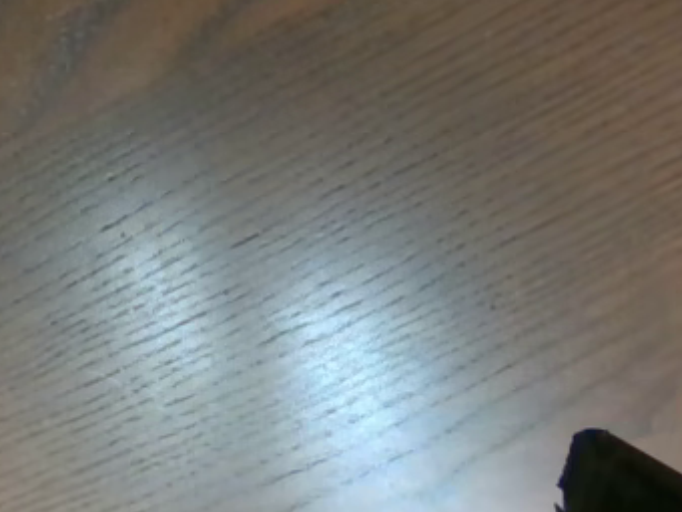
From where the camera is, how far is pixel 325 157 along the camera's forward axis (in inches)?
6.96

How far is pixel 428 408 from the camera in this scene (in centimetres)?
22.4

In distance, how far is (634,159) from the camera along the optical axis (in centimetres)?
18.7

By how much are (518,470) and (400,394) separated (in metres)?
0.057

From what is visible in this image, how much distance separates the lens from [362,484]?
9.41 inches

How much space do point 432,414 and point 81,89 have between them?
0.151 m

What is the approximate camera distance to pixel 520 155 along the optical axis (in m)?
0.183

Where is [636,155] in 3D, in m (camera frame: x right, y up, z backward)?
(0.079, 0.027, -0.186)

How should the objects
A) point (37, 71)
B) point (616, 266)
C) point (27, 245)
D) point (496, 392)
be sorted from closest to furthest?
point (37, 71), point (27, 245), point (616, 266), point (496, 392)

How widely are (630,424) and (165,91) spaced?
0.188 m

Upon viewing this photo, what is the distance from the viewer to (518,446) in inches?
9.30

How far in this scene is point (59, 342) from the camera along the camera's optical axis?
7.76 inches

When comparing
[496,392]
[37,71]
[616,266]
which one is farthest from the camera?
[496,392]

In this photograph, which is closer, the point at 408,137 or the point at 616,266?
the point at 408,137

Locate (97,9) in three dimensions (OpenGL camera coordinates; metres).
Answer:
(-0.060, 0.061, -0.151)

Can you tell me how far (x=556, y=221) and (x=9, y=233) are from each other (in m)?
0.157

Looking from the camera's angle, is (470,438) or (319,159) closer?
(319,159)

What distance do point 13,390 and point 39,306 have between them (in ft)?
0.120

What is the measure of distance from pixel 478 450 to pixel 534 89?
126 millimetres

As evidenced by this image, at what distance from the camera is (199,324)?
199mm

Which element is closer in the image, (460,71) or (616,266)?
(460,71)

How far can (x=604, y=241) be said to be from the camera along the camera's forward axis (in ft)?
0.652

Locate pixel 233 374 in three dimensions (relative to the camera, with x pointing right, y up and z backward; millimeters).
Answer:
(-35, -38, -210)
